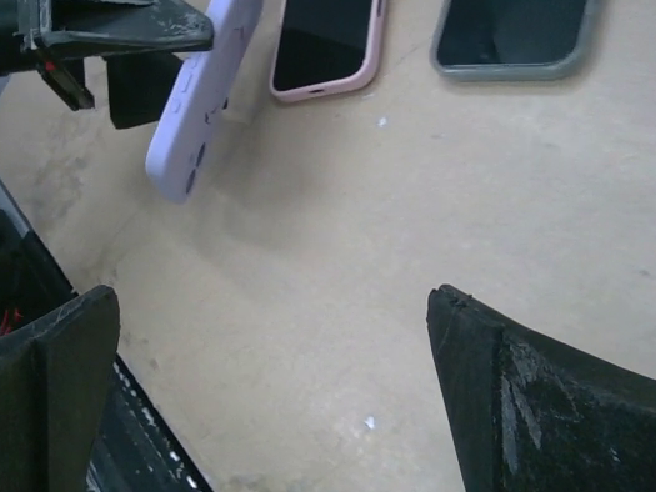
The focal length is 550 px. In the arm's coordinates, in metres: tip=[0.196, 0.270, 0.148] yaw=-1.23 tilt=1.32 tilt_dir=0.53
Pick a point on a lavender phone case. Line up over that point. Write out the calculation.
Lavender phone case: pixel (196, 101)
Where the gripper would land: (450, 358)
Offset right in the picture: about -0.086 m
Offset up in the picture: about 0.127 m
Picture right, in the arm's axes = (cos(yaw), sin(yaw)) = (cos(-1.23), sin(-1.23)) = (0.334, -0.942)
Picture up, in the arm's axes = (-sin(yaw), cos(yaw)) = (0.942, 0.334)
Move = offset right * picture right + offset up * picture up = -0.086 * (0.334, -0.942) + 0.127 * (0.942, 0.334) = (0.091, 0.123) m
New position = tip + move = (0.196, 0.270) + (0.091, 0.123) = (0.287, 0.393) m
Distance to move = sqrt(0.091^2 + 0.123^2) = 0.153 m
Lined up to begin with (within 0.02 m)? 0.153 >= 0.02, so no
